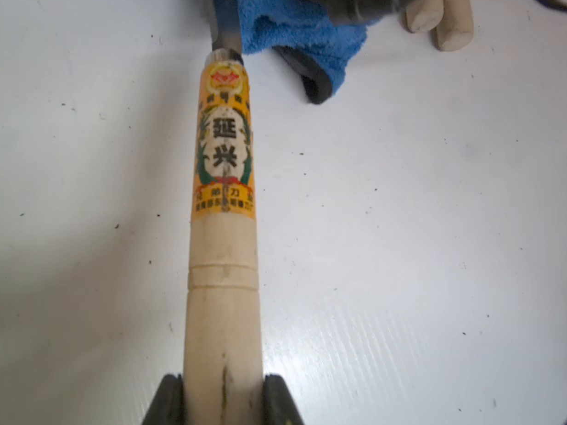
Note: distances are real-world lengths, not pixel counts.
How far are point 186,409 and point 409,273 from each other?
0.182 metres

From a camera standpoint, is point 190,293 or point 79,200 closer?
point 190,293

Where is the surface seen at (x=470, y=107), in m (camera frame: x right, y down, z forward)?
(0.150, -0.081, 0.293)

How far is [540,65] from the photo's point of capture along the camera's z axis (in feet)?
1.222

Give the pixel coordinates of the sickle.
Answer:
[225, 248]

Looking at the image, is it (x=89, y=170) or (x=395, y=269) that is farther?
(x=395, y=269)

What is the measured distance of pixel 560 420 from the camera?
277mm

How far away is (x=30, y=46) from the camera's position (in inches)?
4.74

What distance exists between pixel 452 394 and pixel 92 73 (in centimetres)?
27.5

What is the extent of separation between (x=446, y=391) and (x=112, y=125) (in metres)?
0.249

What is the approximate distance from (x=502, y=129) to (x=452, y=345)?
0.618 feet

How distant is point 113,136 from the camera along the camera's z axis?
13.3 cm

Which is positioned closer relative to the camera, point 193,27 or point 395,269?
point 193,27

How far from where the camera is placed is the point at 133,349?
12.4cm

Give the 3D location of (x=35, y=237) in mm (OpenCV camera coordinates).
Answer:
(-103, 10, 110)

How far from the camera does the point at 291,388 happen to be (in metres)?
0.161

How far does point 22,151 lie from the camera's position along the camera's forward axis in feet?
0.368

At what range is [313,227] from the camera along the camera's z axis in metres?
0.186
